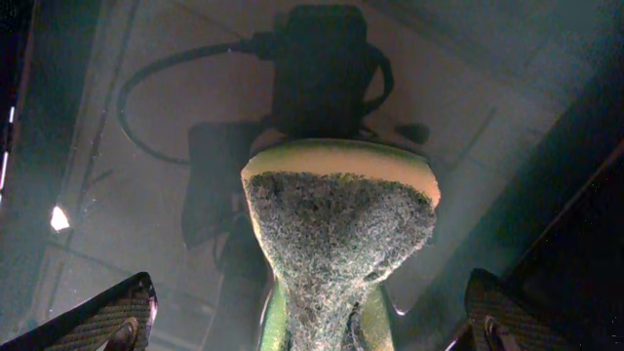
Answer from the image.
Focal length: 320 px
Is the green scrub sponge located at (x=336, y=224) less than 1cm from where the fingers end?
no
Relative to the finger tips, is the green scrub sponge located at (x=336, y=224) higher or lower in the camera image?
higher
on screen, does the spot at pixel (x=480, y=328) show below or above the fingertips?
below
